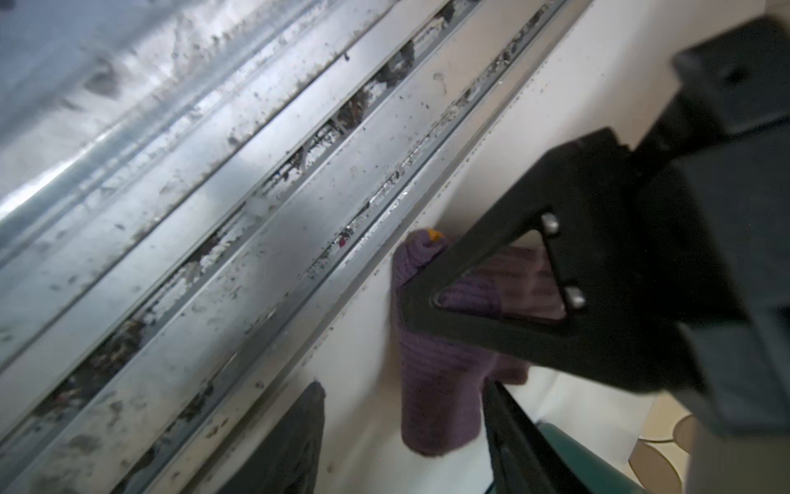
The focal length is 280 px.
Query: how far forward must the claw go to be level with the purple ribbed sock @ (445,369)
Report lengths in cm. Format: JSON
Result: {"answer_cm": 1.5}
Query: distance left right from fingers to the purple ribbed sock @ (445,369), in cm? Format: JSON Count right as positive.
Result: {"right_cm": 1.8}
